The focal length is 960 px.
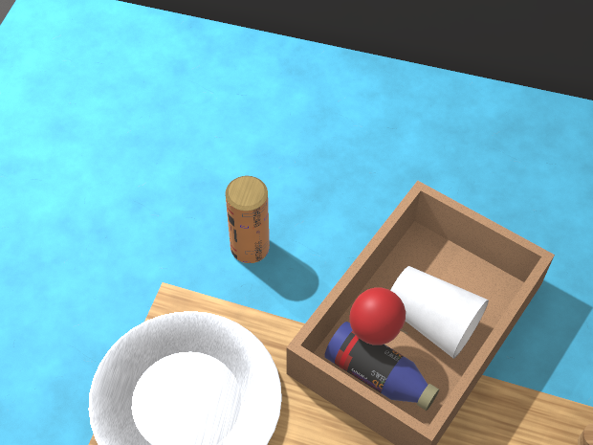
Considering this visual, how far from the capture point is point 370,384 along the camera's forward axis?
1.156 metres

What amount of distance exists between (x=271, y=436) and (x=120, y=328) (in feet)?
0.821

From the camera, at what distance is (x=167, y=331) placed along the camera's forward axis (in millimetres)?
1212

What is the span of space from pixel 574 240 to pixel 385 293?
0.330 metres

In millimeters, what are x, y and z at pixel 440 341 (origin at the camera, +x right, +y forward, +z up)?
(175, 1166, -144)

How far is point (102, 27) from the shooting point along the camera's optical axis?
1528mm

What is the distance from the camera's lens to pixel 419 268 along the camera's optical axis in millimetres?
1279

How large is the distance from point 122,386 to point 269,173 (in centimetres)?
37.8

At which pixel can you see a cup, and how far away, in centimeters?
(439, 309), 116.0 centimeters

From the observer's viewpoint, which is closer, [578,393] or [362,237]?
[578,393]

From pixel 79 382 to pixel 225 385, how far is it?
0.183 m

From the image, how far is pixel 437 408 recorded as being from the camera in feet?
3.837

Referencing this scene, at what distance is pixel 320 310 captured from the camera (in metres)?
1.161

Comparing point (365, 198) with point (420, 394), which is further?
point (365, 198)

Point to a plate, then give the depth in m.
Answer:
(185, 401), 1.170 m

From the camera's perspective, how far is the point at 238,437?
44.87 inches

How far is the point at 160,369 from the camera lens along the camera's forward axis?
3.915 feet

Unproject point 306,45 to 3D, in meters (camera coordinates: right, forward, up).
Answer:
(0.016, 1.508, 0.278)
